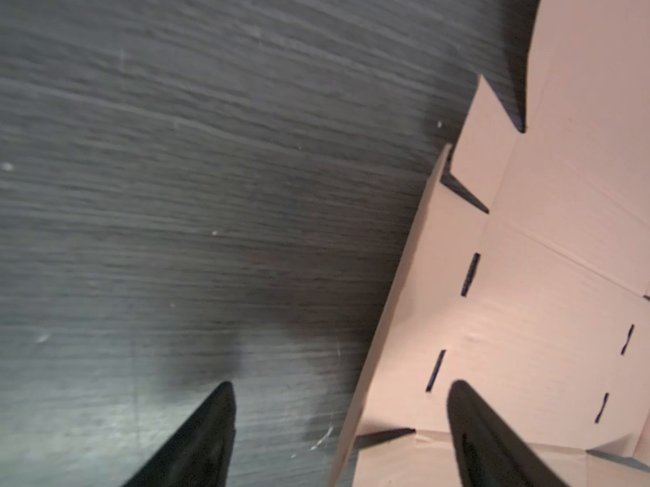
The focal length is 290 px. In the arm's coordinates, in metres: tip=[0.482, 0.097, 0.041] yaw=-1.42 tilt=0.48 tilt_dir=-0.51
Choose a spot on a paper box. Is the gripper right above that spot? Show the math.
Paper box: at (579, 236)
Where the gripper would land: (322, 357)
Gap right in the image: about 0.145 m
Gap up in the image: about 0.040 m
Image right, in the arm's axes = (cos(yaw), sin(yaw)) = (cos(-1.42), sin(-1.42)) = (0.150, -0.989)
Image up, in the arm's axes = (-sin(yaw), cos(yaw)) = (0.989, 0.150)
Move = gap right * image right + gap up * image up = 0.145 * (0.150, -0.989) + 0.040 * (0.989, 0.150) = (0.061, -0.137) m
Goal = tip + move = (0.482, 0.097) + (0.061, -0.137) = (0.543, -0.040) m
Distance to move = sqrt(0.061^2 + (-0.137)^2) = 0.150 m
Lined up (within 0.02 m)? 0.150 >= 0.02, so no
